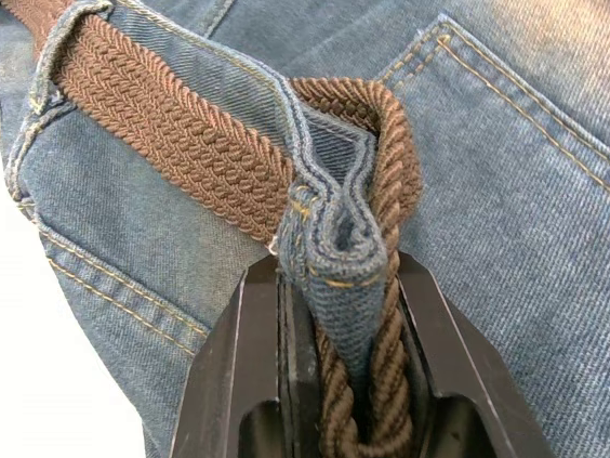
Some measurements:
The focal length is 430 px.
closest to lens, the spot at <109, 234> or the spot at <344, 230> = The spot at <344, 230>
greater camera distance (the spot at <542, 68>, the spot at <287, 222>) = The spot at <542, 68>
point-to-point distance the spot at <49, 249>–the spot at <109, 234> = 17 millimeters
camera-to-spot at <458, 26> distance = 117 millimeters
distance camera to the spot at <49, 249> = 111 millimeters
real distance the spot at <287, 222> to the spot at <344, 230> = 12 millimeters
Distance (the spot at <247, 2>, the spot at <542, 68>) = 101 millimeters
camera range to the spot at <247, 2> = 150 millimeters
